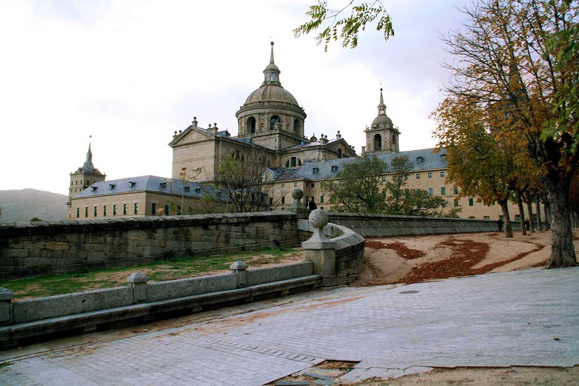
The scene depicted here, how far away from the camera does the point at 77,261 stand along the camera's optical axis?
13.0 m

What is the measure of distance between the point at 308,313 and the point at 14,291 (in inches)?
254

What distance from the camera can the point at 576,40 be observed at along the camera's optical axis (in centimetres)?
787

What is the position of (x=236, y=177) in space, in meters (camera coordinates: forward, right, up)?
(37.25, -4.43, 1.28)

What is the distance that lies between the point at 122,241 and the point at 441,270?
34.5 feet

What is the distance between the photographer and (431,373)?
15.0ft

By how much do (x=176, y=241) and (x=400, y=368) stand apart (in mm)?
11967

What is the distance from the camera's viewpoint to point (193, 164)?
7956 cm

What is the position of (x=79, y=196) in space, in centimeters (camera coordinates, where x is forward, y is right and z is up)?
(7606, -3594, -68)

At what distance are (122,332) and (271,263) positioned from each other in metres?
6.64

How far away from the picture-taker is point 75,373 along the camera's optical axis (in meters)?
5.80

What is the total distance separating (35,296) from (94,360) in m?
3.63

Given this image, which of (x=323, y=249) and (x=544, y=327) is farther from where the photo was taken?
(x=323, y=249)

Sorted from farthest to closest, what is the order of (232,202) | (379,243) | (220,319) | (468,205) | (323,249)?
(468,205)
(232,202)
(379,243)
(323,249)
(220,319)

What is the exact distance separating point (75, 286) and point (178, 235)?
5.61m

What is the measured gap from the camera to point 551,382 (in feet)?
13.1

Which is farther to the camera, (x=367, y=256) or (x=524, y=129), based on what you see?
(x=367, y=256)

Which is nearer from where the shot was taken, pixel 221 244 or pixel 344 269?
pixel 344 269

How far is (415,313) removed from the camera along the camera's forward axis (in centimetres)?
750

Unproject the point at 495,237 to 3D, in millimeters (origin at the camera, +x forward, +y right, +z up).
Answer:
(29500, 13677, -2964)

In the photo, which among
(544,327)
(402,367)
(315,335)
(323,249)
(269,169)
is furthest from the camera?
(269,169)

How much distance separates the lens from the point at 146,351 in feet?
22.1

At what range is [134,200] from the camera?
225ft
